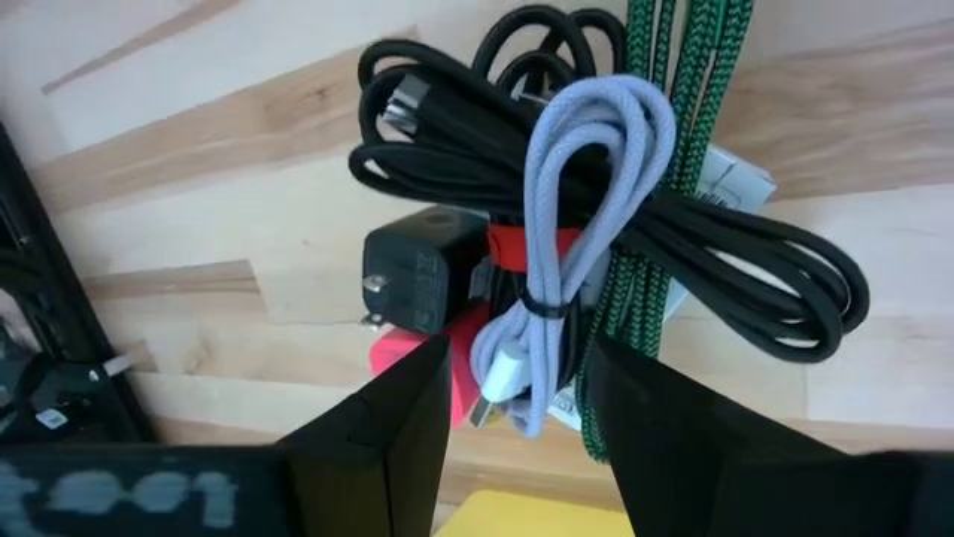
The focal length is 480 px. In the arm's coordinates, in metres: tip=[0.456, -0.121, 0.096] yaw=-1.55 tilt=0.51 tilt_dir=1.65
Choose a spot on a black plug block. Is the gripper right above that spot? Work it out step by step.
Black plug block: pixel (418, 276)
Where the gripper would land: (551, 326)
Error right in the image ≈ -0.046 m
Error up in the image ≈ 0.002 m
Image right, in the arm's axes = (cos(yaw), sin(yaw)) = (cos(-1.55), sin(-1.55)) = (0.021, -1.000)
Image up, in the arm's axes = (-sin(yaw), cos(yaw)) = (1.000, 0.021)
Move = error right × image right + error up × image up = -0.046 × (0.021, -1.000) + 0.002 × (1.000, 0.021) = (0.001, 0.046) m
New position = tip + move = (0.456, -0.121) + (0.001, 0.046) = (0.457, -0.075) m
Length of the move = √(0.001² + 0.046²) = 0.046 m
Lined up (within 0.02 m)? 0.046 ≥ 0.02, so no
